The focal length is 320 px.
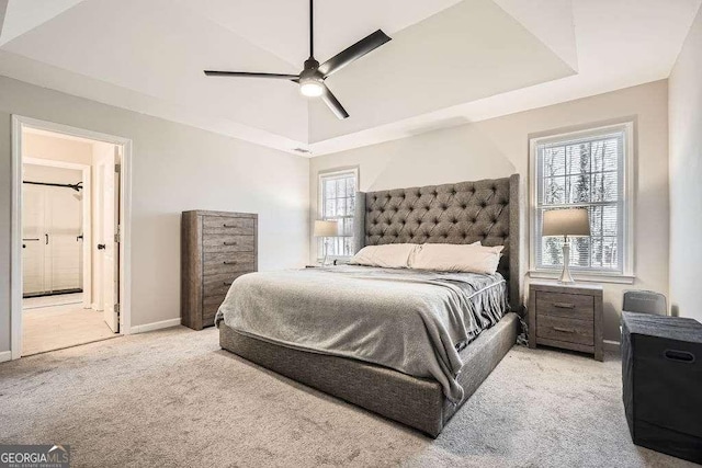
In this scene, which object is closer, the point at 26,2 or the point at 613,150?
the point at 26,2

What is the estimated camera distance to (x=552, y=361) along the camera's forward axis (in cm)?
253

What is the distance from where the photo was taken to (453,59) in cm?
292

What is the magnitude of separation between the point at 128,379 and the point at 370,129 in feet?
10.9

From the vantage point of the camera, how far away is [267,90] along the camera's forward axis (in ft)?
11.9

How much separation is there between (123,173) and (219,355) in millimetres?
2142

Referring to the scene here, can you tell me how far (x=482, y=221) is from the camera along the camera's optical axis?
337cm

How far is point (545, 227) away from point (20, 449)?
3.65m

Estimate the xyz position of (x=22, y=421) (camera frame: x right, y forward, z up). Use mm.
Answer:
(-1773, 1708, -1012)

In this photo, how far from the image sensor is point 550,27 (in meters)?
2.23

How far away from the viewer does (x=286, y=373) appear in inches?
86.7

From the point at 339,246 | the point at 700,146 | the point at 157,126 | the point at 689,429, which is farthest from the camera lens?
the point at 339,246

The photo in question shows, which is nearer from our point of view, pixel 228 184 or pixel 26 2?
pixel 26 2

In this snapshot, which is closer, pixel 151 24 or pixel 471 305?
pixel 471 305

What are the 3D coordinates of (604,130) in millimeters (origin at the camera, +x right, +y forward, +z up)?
(2277, 2838, 924)

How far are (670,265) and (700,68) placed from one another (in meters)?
1.50

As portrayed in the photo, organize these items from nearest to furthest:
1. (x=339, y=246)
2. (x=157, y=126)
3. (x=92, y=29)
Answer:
(x=92, y=29)
(x=157, y=126)
(x=339, y=246)

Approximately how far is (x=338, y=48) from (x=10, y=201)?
310 centimetres

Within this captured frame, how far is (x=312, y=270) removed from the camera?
9.73 ft

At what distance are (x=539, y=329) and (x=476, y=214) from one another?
1266mm

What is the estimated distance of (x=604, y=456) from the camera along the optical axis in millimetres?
1430

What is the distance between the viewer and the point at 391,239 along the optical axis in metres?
4.02

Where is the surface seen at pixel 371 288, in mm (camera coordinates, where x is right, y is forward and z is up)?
(124, 1939, -336)
